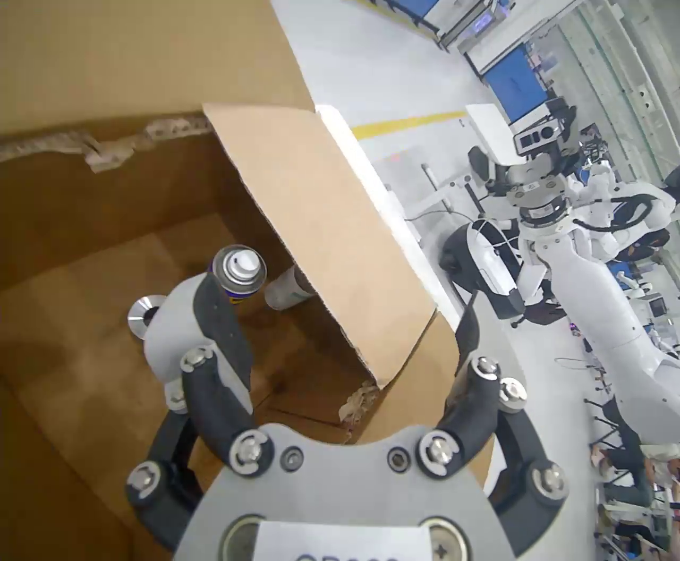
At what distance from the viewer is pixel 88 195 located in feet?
0.511

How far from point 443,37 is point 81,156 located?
265.27 inches

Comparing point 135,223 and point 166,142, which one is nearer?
point 166,142

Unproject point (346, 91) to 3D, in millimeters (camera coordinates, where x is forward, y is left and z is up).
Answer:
(1921, 8, 1474)

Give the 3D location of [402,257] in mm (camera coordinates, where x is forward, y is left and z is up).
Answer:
(259, -57, 24)

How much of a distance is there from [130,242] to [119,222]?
0.048 meters

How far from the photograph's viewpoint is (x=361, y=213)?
240mm

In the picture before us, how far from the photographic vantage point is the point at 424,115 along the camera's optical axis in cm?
272.3

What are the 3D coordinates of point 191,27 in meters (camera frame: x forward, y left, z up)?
(0.161, 0.108, 0.176)

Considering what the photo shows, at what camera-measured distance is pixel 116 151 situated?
139 mm

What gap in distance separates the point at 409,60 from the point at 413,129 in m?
1.488

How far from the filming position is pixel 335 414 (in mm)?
188

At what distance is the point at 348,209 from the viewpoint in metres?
0.231

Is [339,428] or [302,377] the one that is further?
[302,377]

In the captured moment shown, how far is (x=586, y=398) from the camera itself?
3.357 meters

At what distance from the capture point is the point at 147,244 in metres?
0.254

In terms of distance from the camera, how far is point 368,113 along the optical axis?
6.637 feet

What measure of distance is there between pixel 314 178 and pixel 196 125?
9.1 centimetres

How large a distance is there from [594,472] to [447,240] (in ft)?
12.921

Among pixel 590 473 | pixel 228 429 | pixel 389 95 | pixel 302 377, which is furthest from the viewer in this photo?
pixel 590 473

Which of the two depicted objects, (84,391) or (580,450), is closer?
(84,391)

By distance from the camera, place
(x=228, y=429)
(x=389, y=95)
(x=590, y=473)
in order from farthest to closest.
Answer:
(x=590, y=473)
(x=389, y=95)
(x=228, y=429)

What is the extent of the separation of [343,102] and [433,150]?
1163mm
